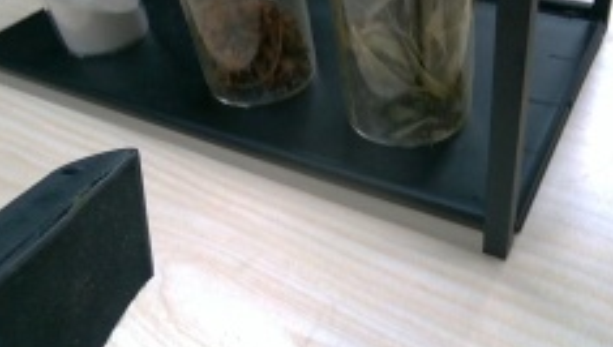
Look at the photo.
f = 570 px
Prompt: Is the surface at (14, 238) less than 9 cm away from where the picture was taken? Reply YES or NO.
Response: YES

